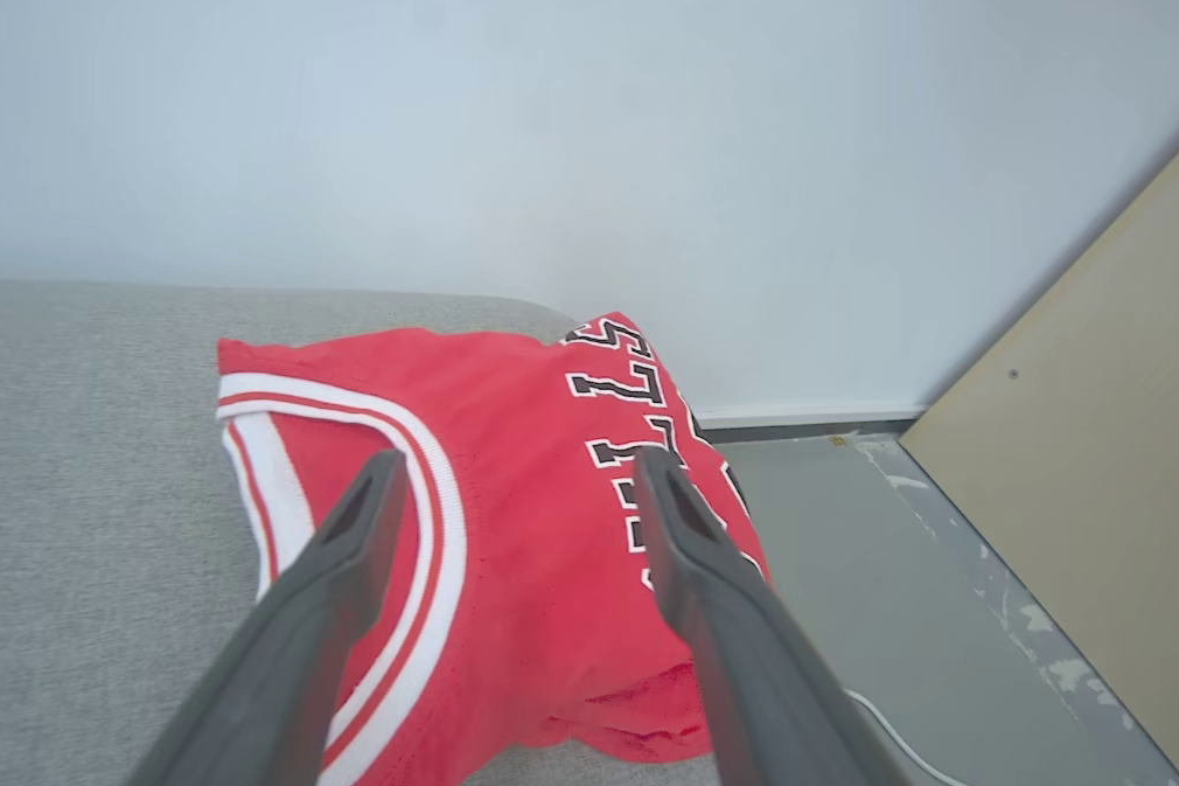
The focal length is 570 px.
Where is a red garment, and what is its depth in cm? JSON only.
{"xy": [518, 652], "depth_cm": 17.1}
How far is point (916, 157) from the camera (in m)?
0.569
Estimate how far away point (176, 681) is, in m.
0.181
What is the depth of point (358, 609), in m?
0.084
